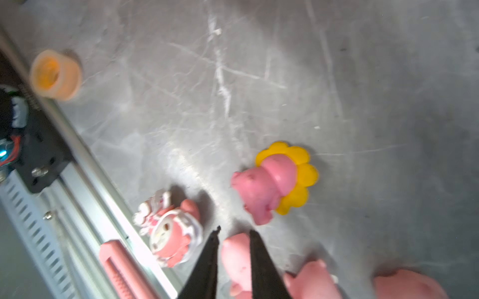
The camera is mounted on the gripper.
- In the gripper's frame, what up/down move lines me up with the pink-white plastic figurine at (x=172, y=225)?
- For the arm to point straight at the pink-white plastic figurine at (x=172, y=225), its up/down shift in the gripper frame is 0.033 metres down.
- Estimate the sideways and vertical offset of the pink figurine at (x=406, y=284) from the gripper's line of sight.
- To center the pink figurine at (x=406, y=284) on the tool axis, the gripper moves 0.133 metres to the right and 0.060 metres down.
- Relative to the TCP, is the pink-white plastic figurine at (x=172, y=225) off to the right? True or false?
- False
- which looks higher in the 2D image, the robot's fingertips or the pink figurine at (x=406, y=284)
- The robot's fingertips are higher in the 2D image.
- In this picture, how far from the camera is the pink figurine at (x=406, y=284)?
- The pink figurine at (x=406, y=284) appears at a camera distance of 0.128 metres.
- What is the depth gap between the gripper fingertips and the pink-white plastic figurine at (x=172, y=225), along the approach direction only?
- The along-axis distance from the fingertips to the pink-white plastic figurine at (x=172, y=225) works out to 0.036 metres.
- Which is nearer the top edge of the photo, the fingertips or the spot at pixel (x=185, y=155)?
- The spot at pixel (x=185, y=155) is nearer the top of the photo than the fingertips.
